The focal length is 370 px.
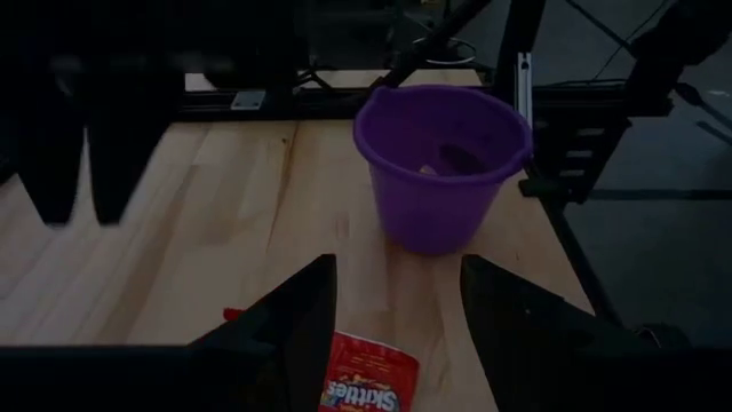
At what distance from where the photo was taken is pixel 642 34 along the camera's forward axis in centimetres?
55.4

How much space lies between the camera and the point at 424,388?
0.306 meters

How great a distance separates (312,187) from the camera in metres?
0.490

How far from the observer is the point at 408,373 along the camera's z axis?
30.8 centimetres

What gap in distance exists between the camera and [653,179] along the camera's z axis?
180.6 centimetres

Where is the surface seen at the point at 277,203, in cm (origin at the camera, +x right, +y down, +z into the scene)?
(-11.5, -0.8, 46.9)

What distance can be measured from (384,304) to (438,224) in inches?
3.72

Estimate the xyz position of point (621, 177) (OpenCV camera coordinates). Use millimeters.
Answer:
(1246, -155, 1808)

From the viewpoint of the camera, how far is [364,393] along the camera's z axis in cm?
29.4

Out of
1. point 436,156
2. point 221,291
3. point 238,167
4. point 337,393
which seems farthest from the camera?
point 238,167

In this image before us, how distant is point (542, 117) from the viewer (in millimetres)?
596

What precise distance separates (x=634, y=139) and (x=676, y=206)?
54.1 centimetres

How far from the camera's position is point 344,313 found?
358 mm

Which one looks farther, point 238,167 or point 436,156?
point 238,167

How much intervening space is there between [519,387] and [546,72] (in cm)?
284.4

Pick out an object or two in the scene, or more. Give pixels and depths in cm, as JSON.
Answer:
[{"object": "red packet", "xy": [368, 383], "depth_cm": 29.9}]

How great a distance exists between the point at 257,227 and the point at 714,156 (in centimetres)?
246.8

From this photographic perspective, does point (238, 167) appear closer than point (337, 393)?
No
